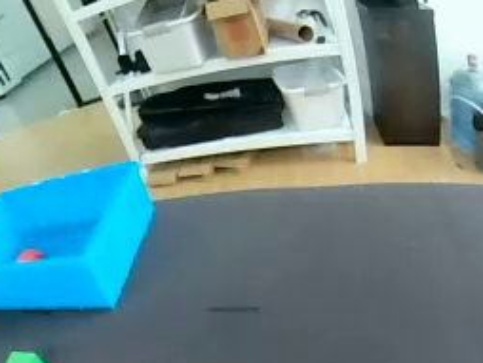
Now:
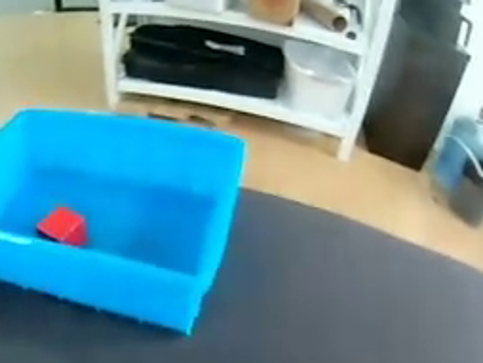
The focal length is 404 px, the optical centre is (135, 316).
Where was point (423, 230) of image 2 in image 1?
hidden
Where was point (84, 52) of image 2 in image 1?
[110, 137]
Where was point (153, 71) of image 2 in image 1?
[167, 137]
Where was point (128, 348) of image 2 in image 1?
[75, 330]
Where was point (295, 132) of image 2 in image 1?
[312, 151]
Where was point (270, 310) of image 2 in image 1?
[181, 277]
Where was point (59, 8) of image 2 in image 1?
[80, 103]
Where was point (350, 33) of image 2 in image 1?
[319, 38]
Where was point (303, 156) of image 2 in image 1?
[324, 171]
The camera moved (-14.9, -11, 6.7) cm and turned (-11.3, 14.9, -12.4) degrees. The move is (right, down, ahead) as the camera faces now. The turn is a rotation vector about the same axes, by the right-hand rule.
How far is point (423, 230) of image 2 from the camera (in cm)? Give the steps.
Same point in image 1: hidden, so can't triangulate
Estimated depth ≈ 130.8 cm
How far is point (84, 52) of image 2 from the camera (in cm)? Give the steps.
Same point in image 1: (110, 137)
Lens distortion: too large to triangulate
Estimated depth ≈ 212.0 cm
